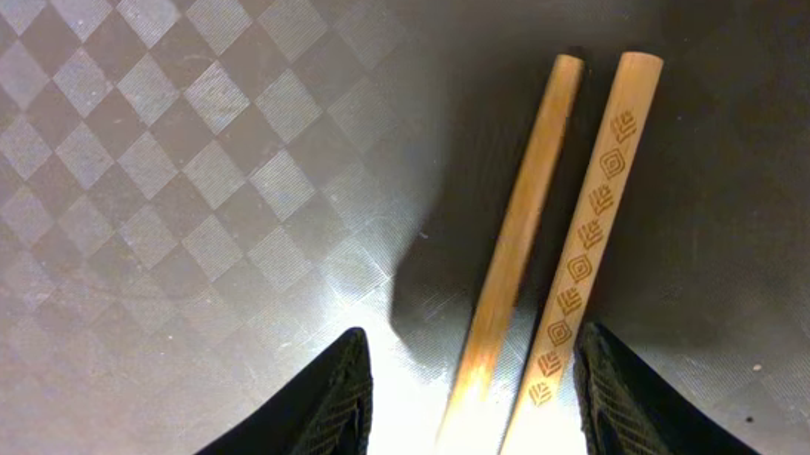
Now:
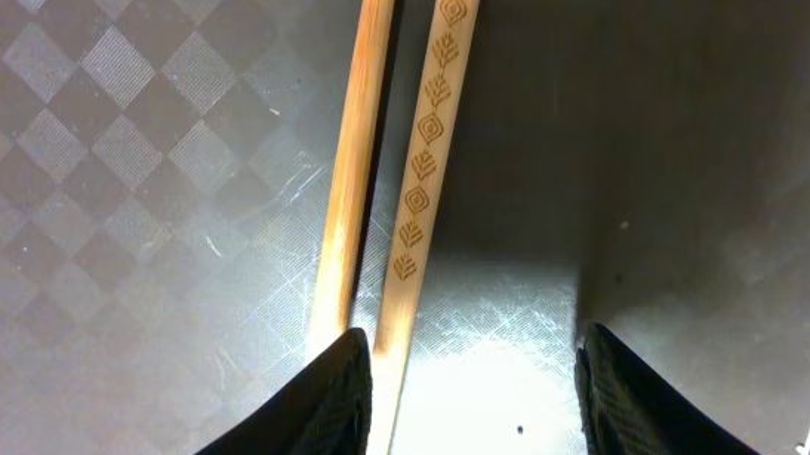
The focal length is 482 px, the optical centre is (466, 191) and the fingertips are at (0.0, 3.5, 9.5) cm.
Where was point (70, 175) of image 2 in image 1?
[223, 273]
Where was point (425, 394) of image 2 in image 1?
out of view
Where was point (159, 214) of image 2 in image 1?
[300, 318]
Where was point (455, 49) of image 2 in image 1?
[610, 199]
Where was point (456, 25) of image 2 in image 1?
[614, 178]
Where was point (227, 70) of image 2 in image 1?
[383, 196]
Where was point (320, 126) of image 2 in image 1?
[466, 251]
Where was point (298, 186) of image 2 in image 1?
[437, 304]
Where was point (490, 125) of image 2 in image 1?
[636, 270]
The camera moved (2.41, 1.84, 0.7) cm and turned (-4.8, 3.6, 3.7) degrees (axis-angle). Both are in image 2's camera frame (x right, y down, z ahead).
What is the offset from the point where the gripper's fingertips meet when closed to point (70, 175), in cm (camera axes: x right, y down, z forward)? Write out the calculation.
In image 1: (223, 273)
Lens distortion: small
Without the rotation = (223, 273) rotated by (4.8, -3.6, -3.7) degrees = (192, 251)
Shift in x = 192 − 70 = 122 px
Pixels from centre = 192 − 466 = -274 px
Depth = (focal length × move right − pixels from centre × move ahead) ÷ shift = (482 × 2.41 − (-274) × 0.7) ÷ 122 = (1161.62 − (-191.8)) ÷ 122 = 1353.42 ÷ 122 = 11.1 cm
Right of the camera = (x − centre x) × depth ÷ focal length = (70 − 466) × 11.1 ÷ 482 = -9.1 cm
Down from the camera = (y − centre y) × depth ÷ focal length = (175 − 191) × 11.1 ÷ 482 = -0.4 cm
Offset = (right, down, depth) − fingertips = (-9.1, -0.4, 11.1) − (0.0, 3.5, 9.5) = (-9.1, -3.9, 1.6) cm
If I closed now, would that point be between the fingertips? no
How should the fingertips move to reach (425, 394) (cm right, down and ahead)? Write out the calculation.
In image 1: out of view, so can't triangulate
Depth by eye ≈ 11.5 cm
Right of the camera = (x − centre x) × depth ÷ focal length = (425 − 466) × 11.5 ÷ 482 = -1.0 cm
Down from the camera = (y − centre y) × depth ÷ focal length = (394 − 191) × 11.5 ÷ 482 = 4.8 cm
Offset = (right, down, depth) − fingertips = (-1.0, 4.8, 11.5) − (0.0, 3.5, 9.5) = (-1.0, 1.3, 2.0) cm
If I closed now, would that point be between the fingertips? no
